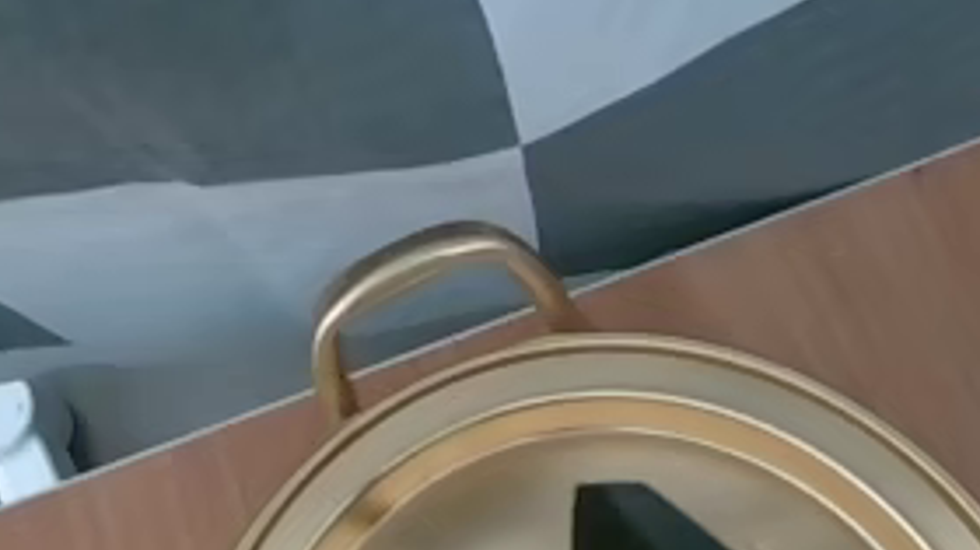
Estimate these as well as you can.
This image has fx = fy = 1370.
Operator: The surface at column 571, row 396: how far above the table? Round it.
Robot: 0.07m
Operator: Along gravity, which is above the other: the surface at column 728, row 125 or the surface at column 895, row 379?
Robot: the surface at column 728, row 125
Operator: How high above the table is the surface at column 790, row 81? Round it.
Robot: 0.05m
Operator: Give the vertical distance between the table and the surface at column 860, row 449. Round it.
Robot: 0.07m
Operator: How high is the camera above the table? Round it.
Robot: 0.35m
